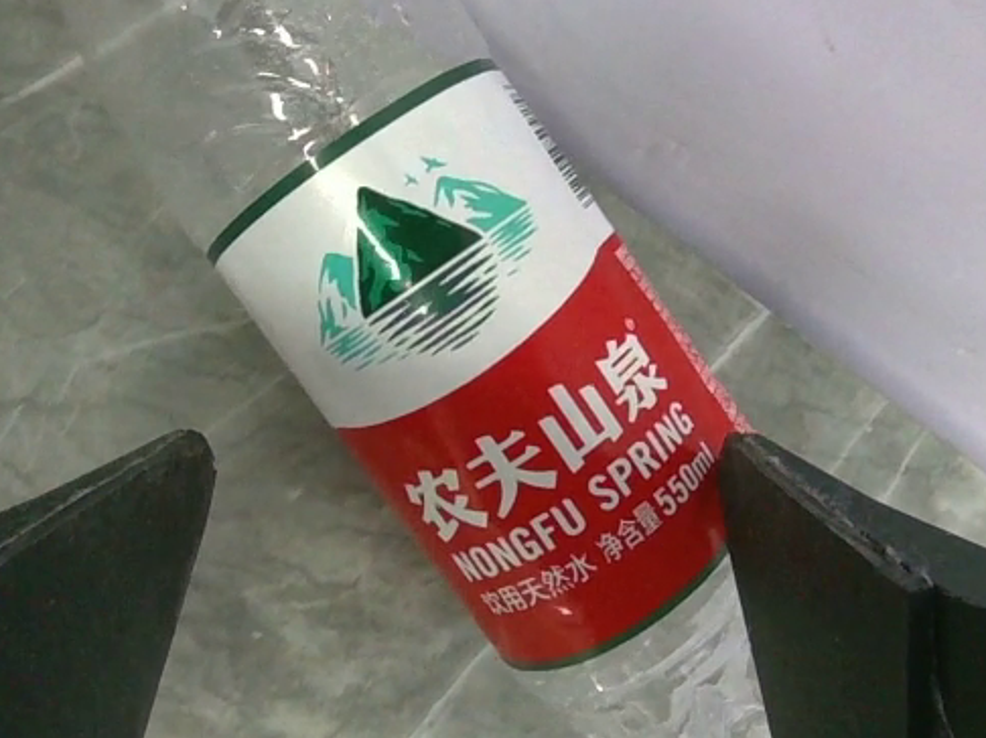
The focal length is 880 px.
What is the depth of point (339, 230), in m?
0.13
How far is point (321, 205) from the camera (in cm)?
13.1
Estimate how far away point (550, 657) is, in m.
0.14
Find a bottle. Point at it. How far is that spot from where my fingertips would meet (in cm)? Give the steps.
Where the fingertips would meet: pixel (462, 455), depth ≈ 14.9 cm
Bottle: pixel (388, 211), depth ≈ 13.1 cm
Ahead = object depth − fingertip depth = 13.1 − 14.9 = -1.8 cm
Right of the fingertips ≈ -1.0 cm
Down from the fingertips ≈ -3.8 cm
Straight-line distance = √(ahead² + right² + down²) = √((-1.8)² + (-1.0)² + (-3.8)²) = 4.3 cm
